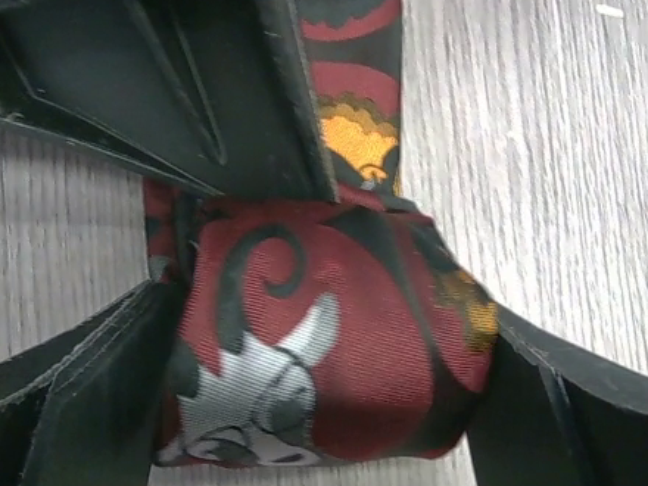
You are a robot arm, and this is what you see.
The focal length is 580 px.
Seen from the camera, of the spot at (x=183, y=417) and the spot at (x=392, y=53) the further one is the spot at (x=392, y=53).
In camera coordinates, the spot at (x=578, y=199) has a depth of 7 inches.
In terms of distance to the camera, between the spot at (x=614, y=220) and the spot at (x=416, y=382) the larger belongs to the spot at (x=614, y=220).
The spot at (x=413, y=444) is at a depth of 5 inches.
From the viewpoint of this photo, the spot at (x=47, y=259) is 6 inches away.
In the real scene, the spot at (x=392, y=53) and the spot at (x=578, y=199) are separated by 3 inches, point to point.
